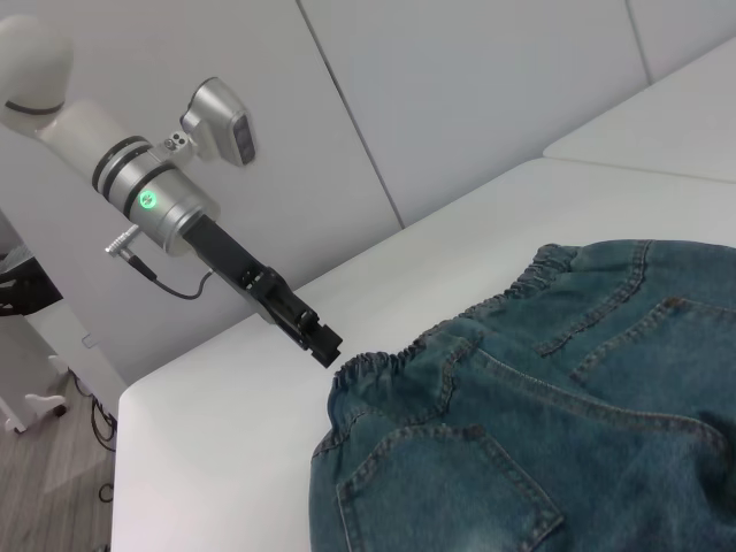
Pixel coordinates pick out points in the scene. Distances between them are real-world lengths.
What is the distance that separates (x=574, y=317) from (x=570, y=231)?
17.9 centimetres

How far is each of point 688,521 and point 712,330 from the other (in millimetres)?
158

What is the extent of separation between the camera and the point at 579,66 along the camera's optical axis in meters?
0.90

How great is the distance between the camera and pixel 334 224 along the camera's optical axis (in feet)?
2.85

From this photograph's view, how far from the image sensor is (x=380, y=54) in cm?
81.7

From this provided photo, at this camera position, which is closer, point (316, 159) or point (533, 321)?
point (533, 321)

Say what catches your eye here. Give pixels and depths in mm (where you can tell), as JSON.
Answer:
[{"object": "white wall", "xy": [460, 91], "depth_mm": 863}, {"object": "floor", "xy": [56, 495]}]

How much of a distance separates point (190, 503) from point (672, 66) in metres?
0.82

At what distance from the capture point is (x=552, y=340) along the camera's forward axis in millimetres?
496

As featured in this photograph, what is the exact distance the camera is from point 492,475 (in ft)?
1.31

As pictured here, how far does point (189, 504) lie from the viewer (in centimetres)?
54.0

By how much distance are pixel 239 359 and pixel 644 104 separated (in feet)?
1.97

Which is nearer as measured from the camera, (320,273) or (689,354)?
(689,354)

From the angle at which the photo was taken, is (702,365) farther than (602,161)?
No

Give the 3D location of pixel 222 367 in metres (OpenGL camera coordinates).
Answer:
(-0.165, -0.097, -0.753)

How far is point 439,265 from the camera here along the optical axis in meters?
0.74

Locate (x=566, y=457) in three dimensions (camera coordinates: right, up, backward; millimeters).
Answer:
(105, -99, -386)

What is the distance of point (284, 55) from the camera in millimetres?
783
